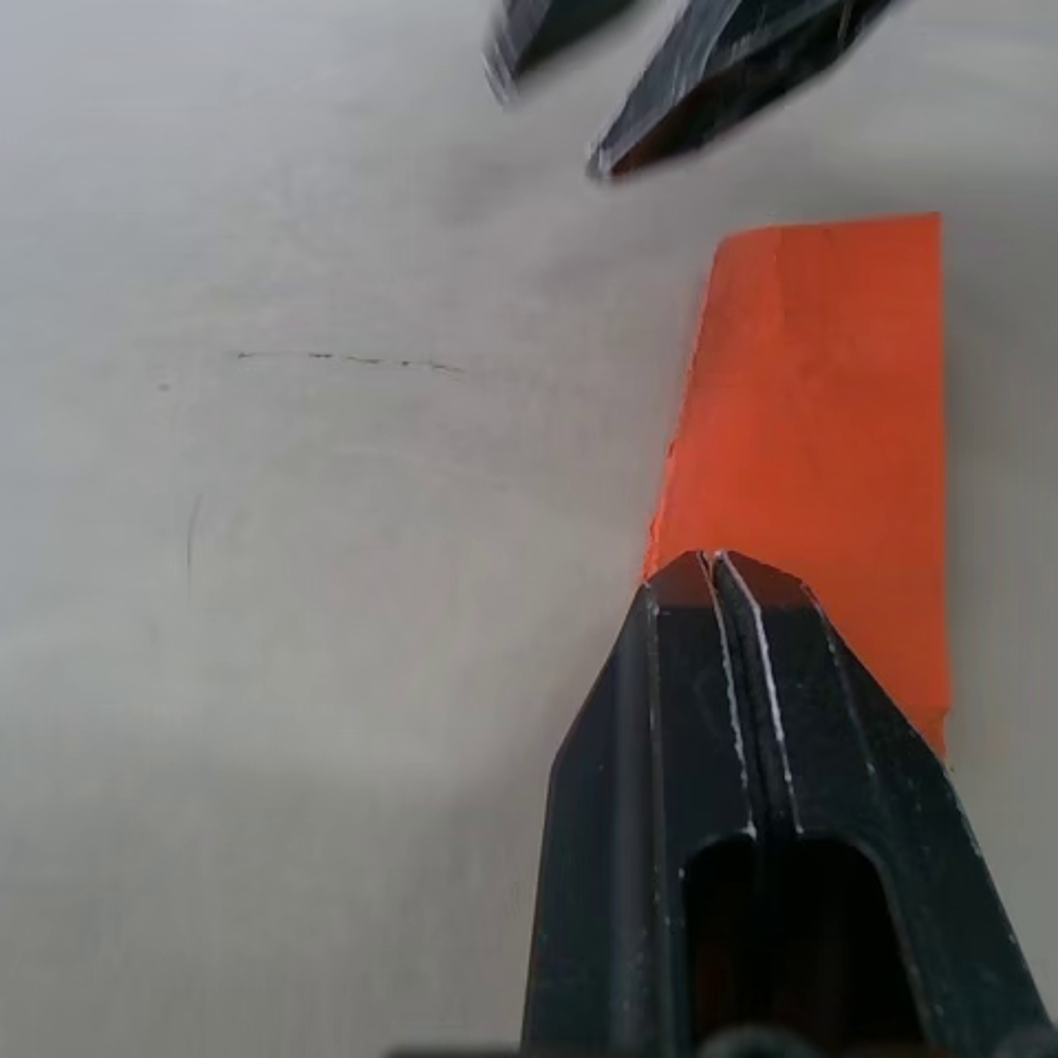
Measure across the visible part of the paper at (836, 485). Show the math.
True size ≈ 3.8 cm
Edges: (661, 488), (945, 484)
Size in pixels = sqrt((945 - 661)^2 + (488 - 484)^2) = 284 px
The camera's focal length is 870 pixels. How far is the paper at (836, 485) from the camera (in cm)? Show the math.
Distance from the camera = focal length * true size / size in pixels = 870 * 3.8 / 284 = 11.6 cm
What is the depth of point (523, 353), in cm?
13.9
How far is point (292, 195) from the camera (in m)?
0.162
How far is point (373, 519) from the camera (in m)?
0.116
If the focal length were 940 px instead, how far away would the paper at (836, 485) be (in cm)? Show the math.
Distance from the camera = focal length * true size / size in pixels = 940 * 3.8 / 284 = 12.6 cm
